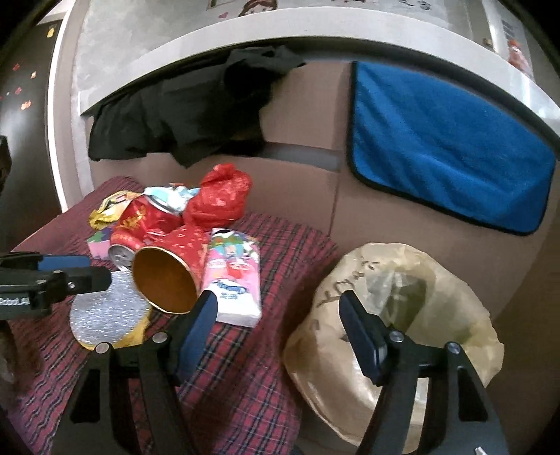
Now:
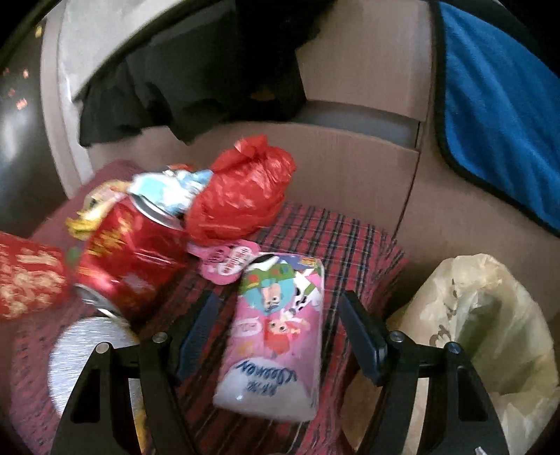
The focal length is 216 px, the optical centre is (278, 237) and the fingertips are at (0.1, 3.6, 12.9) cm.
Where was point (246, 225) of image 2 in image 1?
[220, 217]
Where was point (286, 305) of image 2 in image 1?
[239, 255]
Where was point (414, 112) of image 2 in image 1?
[336, 147]
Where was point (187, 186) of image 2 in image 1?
[184, 196]
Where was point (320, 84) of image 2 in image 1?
[274, 131]
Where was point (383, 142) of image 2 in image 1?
[315, 168]
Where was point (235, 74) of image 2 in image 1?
[220, 123]
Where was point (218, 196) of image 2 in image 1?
[203, 198]
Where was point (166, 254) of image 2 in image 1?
[169, 232]
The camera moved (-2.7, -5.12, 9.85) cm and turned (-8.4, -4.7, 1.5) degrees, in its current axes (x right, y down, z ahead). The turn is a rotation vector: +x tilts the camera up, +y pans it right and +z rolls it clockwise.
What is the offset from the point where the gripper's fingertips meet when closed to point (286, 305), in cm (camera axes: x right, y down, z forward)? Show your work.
Match in image 1: (239, 255)
Lens distortion: small
Corrected for the turn = (239, 255) rotated by (8.4, 4.7, -1.5) degrees = (257, 224)
Shift in y = 224 - 305 = -81 px
Pixels from centre = 224 - 237 = -13 px
Depth = (focal length · move down - pixels from centre · move ahead) / shift = (216 · (-5.12) - (-13) · 9.85) / (-81) = (-1105.92 - (-128.05)) / (-81) = -977.87 / (-81) = 12.1 cm
Right of the camera = (x - centre x) · depth / focal length = (286 - 278) · 12.1 / 216 = 0.4 cm
Down from the camera = (y - centre y) · depth / focal length = (305 - 237) · 12.1 / 216 = 3.8 cm
Offset = (right, down, depth) - fingertips = (0.4, 3.8, 12.1) - (0.1, 3.6, 12.9) = (0.3, 0.2, -0.8) cm
Would the fingertips close on that exact spot? yes
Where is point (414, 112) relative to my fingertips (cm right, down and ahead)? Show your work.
Match in image 1: (336, 147)
Lens distortion: too large to triangulate
Depth ≈ 13.8 cm
Right of the camera ≈ 11.9 cm
Down from the camera ≈ -10.9 cm
Offset = (right, down, depth) - fingertips = (11.9, -10.9, 13.8) - (0.1, 3.6, 12.9) = (11.8, -14.5, 0.9) cm
Would the fingertips close on that exact spot? no
